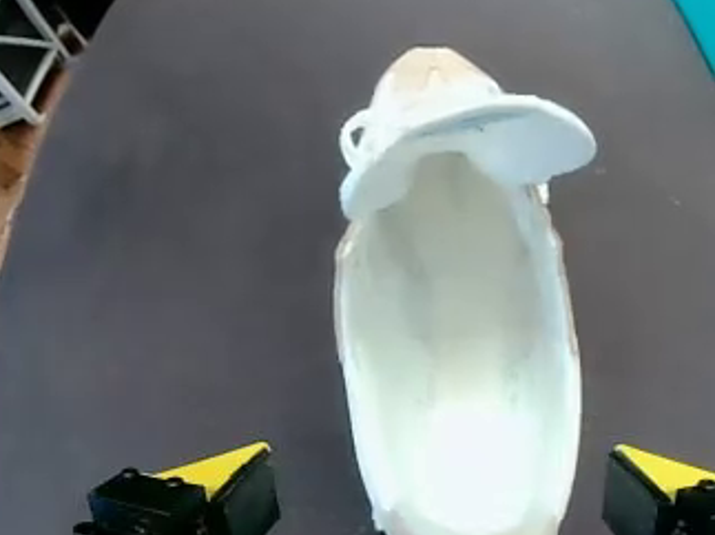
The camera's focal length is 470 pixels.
<question>Find which of point (105, 189) and point (240, 339) lies farther from the camera. Tell me briefly.</question>
<answer>Probably point (105, 189).</answer>
<question>Estimate depth: point (286, 527). Tell me briefly.</question>
<answer>Approximately 23.0cm.</answer>
<question>Does the camera see point (178, 142) from a shorter distance than point (550, 133)?</question>
<answer>Nope</answer>
<question>With point (231, 326) as zero, what's the depth of point (446, 12)? Tell me briefly.</question>
<answer>It's 7.3cm deeper.</answer>
